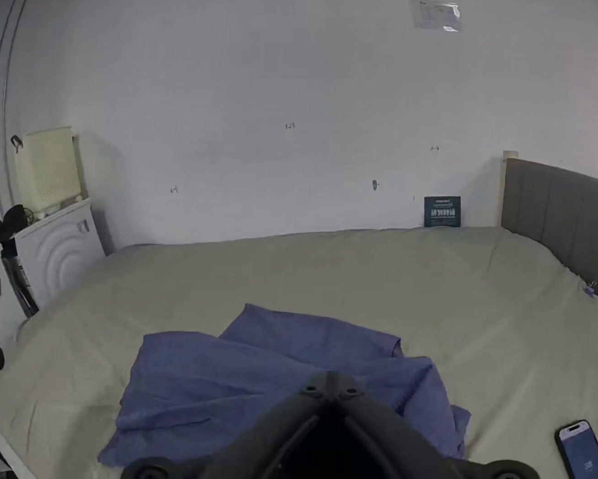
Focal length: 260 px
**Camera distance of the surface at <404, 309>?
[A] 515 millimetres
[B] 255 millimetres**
[A]

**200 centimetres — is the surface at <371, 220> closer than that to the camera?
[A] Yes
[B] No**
[A]

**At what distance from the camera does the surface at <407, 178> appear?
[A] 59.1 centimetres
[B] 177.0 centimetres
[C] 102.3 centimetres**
[C]

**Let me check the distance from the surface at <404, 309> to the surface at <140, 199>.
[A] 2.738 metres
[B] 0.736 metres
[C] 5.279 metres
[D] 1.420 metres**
[D]

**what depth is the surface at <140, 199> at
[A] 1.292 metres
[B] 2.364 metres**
[A]

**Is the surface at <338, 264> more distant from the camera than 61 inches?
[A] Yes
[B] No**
[B]

